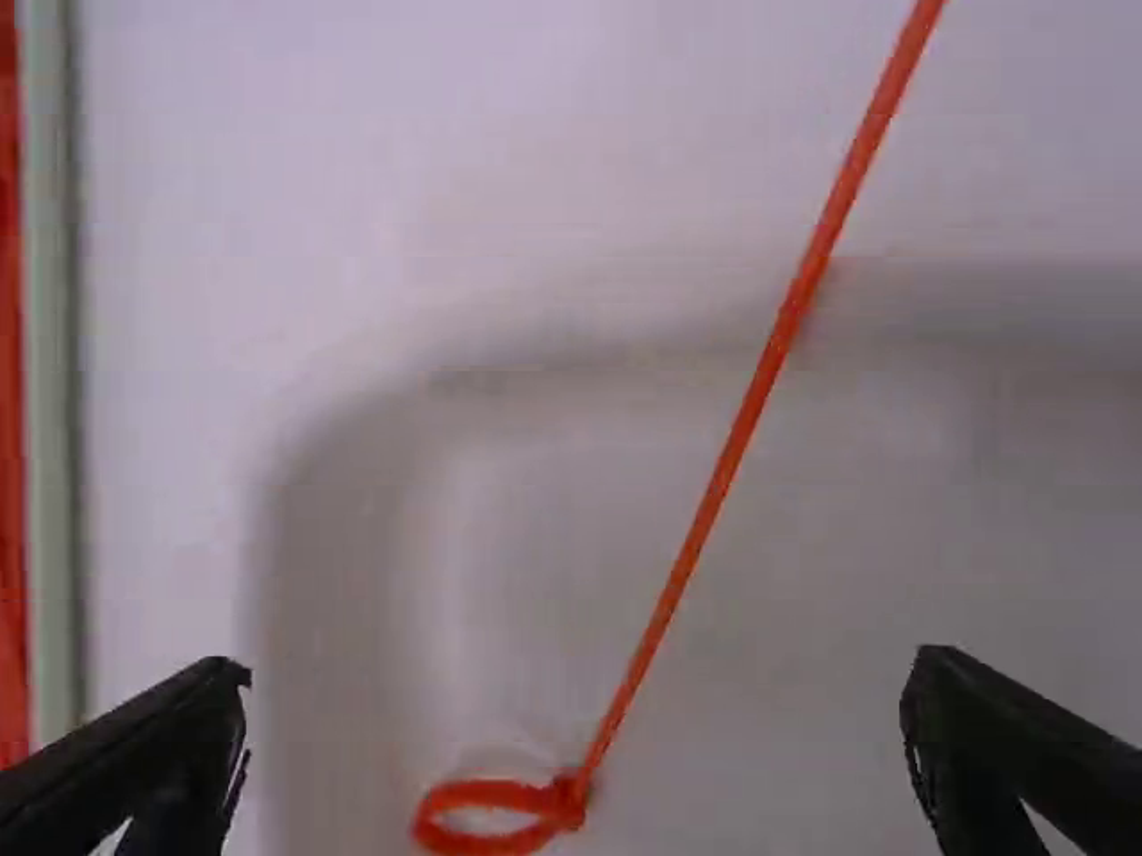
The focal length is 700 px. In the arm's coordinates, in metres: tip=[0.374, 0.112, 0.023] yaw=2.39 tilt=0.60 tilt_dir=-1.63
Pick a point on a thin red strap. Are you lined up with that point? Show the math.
Thin red strap: at (557, 803)
Going straight down, the gripper lands at: (688, 601)
Offset right in the picture ≈ -0.030 m
Offset up in the picture ≈ -0.049 m
Picture right, in the arm's axes = (cos(yaw), sin(yaw)) = (cos(2.39), sin(2.39)) = (-0.731, 0.683)
Picture up, in the arm's axes = (-sin(yaw), cos(yaw)) = (-0.683, -0.731)
Move = offset right × picture right + offset up × picture up = -0.030 × (-0.731, 0.683) + (-0.049) × (-0.683, -0.731) = (0.055, 0.015) m
Target = tip + move = (0.374, 0.112) + (0.055, 0.015) = (0.429, 0.127) m
Length of the move = √(0.055² + 0.015²) = 0.057 m
Lined up (within 0.02 m)? 0.057 ≥ 0.02, so no
